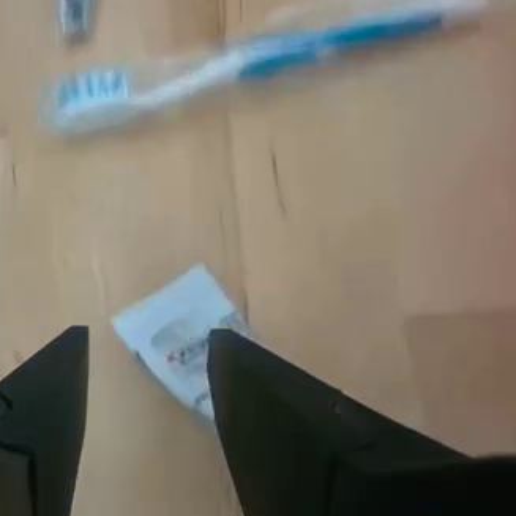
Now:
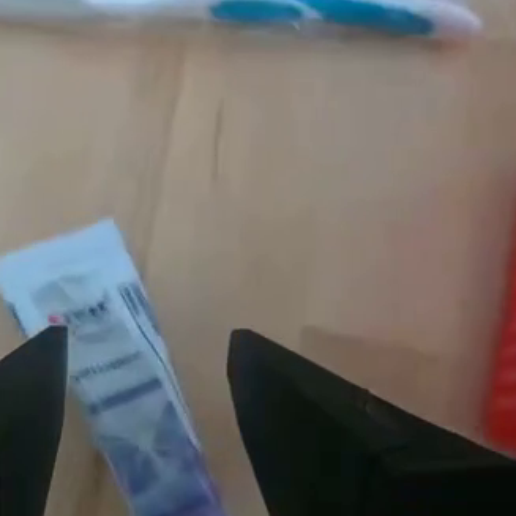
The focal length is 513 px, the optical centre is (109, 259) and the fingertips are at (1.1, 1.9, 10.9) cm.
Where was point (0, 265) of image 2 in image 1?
[120, 322]
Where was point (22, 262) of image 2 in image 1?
[137, 315]
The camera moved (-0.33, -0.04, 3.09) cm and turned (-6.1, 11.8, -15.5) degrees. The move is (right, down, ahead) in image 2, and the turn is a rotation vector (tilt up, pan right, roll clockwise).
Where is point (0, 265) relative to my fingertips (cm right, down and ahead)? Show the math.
Same point in image 1: (120, 322)
Lens distortion: too large to triangulate
Depth by eye ≈ 13.5 cm
Right of the camera = (x - centre x) * depth / focal length = (0 - 109) * 13.5 / 513 = -2.9 cm
Down from the camera = (y - centre y) * depth / focal length = (265 - 259) * 13.5 / 513 = 0.2 cm
Offset = (right, down, depth) - fingertips = (-2.9, 0.2, 13.5) - (1.1, 1.9, 10.9) = (-4.0, -1.7, 2.6) cm
Between the fingers? no
